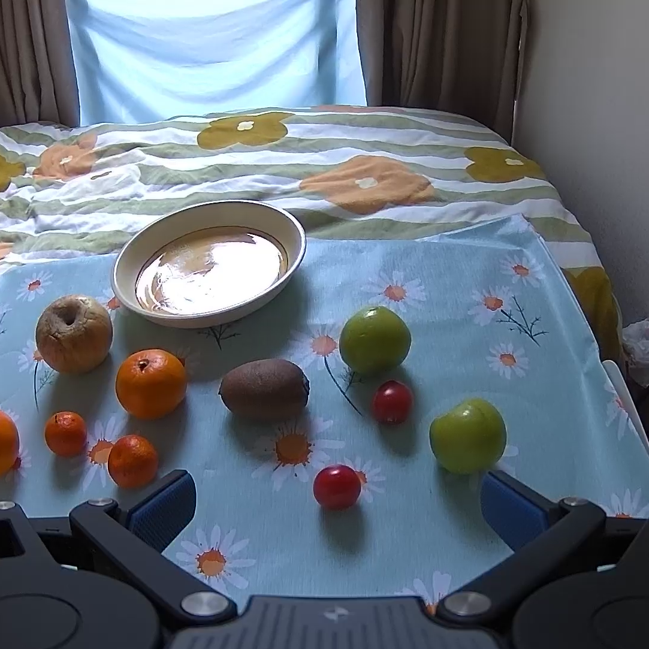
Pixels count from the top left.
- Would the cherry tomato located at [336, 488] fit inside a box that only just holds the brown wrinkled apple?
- Yes
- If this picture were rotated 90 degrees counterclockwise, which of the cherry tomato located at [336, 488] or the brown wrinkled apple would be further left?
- The brown wrinkled apple
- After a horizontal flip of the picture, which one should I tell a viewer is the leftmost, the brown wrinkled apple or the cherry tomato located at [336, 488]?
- The cherry tomato
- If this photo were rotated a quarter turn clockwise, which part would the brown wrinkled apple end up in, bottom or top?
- Top
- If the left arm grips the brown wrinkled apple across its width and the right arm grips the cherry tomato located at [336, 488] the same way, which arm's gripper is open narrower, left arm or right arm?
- Right arm
